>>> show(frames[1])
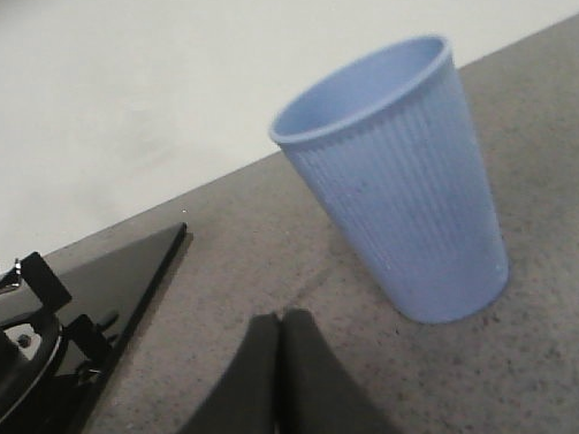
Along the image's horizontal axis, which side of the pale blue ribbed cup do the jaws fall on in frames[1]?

Left.

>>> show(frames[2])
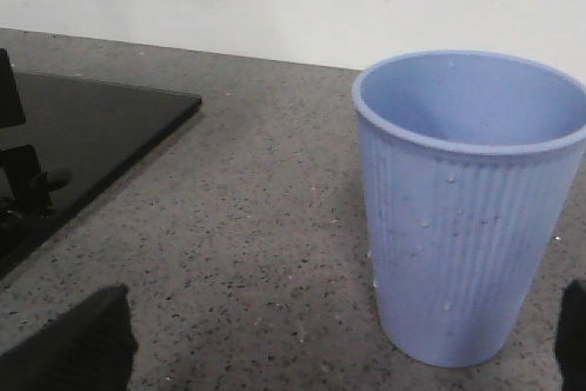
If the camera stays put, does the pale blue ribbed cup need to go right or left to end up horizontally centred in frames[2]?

Left.

